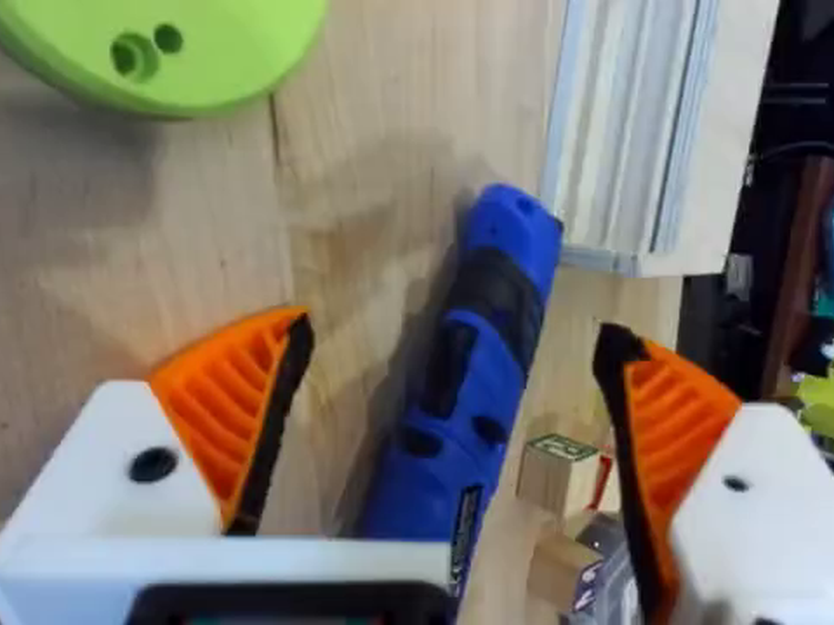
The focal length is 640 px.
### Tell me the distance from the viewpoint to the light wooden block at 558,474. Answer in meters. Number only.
0.314

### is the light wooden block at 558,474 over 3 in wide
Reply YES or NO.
NO.

